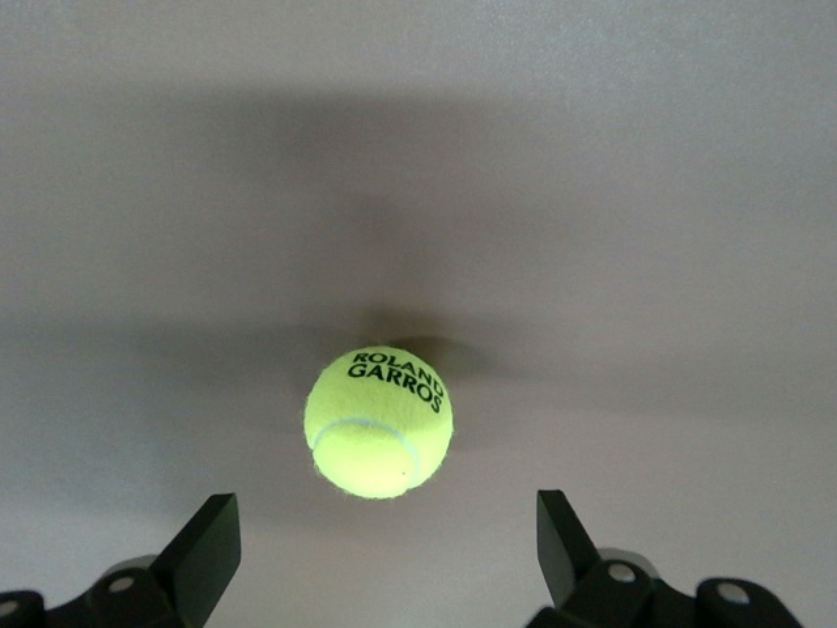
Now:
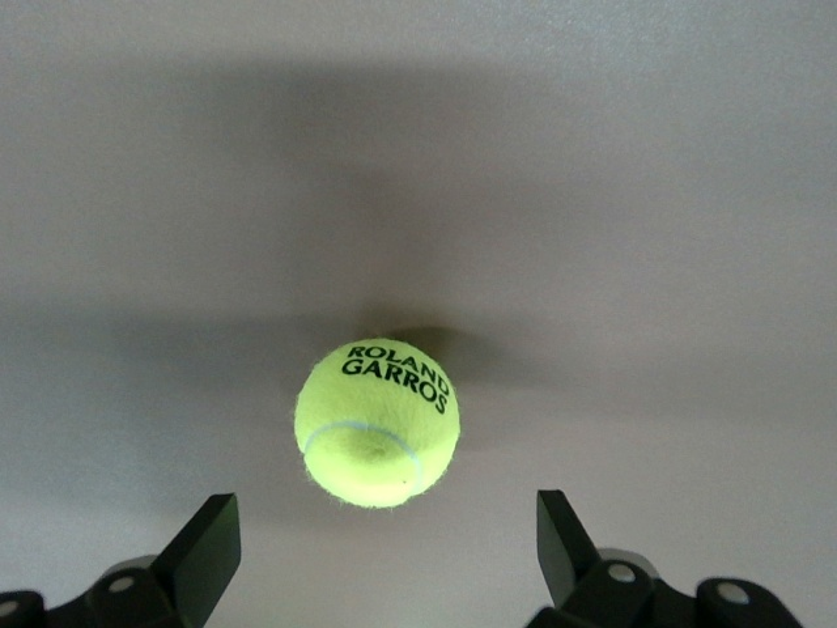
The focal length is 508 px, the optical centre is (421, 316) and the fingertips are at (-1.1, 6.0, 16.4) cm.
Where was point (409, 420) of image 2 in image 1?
[408, 418]
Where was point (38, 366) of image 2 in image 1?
[64, 373]
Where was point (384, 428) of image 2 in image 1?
[385, 424]
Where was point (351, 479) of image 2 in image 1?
[355, 471]
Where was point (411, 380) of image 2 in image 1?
[409, 382]
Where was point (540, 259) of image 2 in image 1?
[530, 274]
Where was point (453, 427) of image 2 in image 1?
[447, 425]
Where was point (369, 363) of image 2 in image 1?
[372, 367]
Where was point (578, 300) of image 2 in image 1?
[566, 310]
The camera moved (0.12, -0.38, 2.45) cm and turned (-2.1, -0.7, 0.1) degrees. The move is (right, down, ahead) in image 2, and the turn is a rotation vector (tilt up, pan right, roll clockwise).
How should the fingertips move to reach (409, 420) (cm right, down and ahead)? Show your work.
Match in image 1: (408, 418)
Lens distortion: small
With the camera's turn undone = (408, 418) rotated by (2.1, 0.7, -0.1) degrees = (414, 399)
Shift in y = 399 - 420 = -21 px
Pixels from centre = 399 - 316 = 83 px
Depth = (focal length × move down - pixels from centre × move ahead) / shift = (508 × (-0.38) - 83 × 2.45) / (-21) = (-193.04 - 203.35) / (-21) = -396.39 / (-21) = 18.9 cm
Right of the camera = (x - centre x) × depth / focal length = (409 - 421) × 18.9 / 508 = -0.4 cm
Down from the camera = (y - centre y) × depth / focal length = (420 - 316) × 18.9 / 508 = 3.9 cm
Offset = (right, down, depth) - fingertips = (-0.4, 3.9, 18.9) - (-1.1, 6.0, 16.4) = (0.7, -2.1, 2.5) cm
Between the fingers? no
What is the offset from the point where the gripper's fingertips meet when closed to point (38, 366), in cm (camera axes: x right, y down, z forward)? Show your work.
Match in image 1: (64, 373)
Lens distortion: small
With the camera's turn undone = (64, 373) rotated by (2.1, 0.7, -0.1) degrees = (74, 354)
Shift in x = 74 - 38 = 36 px
Pixels from centre = 74 - 421 = -347 px
Depth = (focal length × move right - pixels from centre × move ahead) / shift = (508 × 0.12 - (-347) × 2.45) / 36 = (60.96 - (-850.15)) / 36 = 911.11 / 36 = 25.3 cm
Right of the camera ≈ -19.3 cm
Down from the camera ≈ 2.6 cm
Offset = (right, down, depth) - fingertips = (-19.3, 2.6, 25.3) - (-1.1, 6.0, 16.4) = (-18.2, -3.4, 8.9) cm
Between the fingers? no
